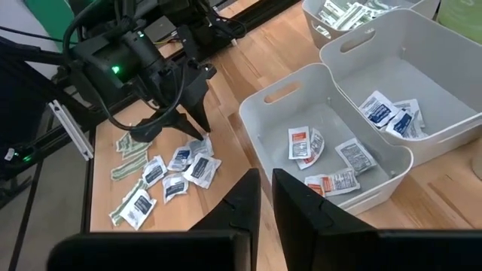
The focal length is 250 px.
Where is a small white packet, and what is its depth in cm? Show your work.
Location: (379, 109)
Edge pixels: (367, 98), (389, 120)
Apparent size = √((389 − 367)² + (120 − 98)²) = 31 px
Real size ≈ 4.5 cm
Depth = focal length × real size ÷ apparent size = 250 × 4.5 ÷ 31 = 36.3 cm
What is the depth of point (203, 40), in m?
0.58
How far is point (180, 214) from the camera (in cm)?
38.4
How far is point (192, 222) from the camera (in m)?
0.37
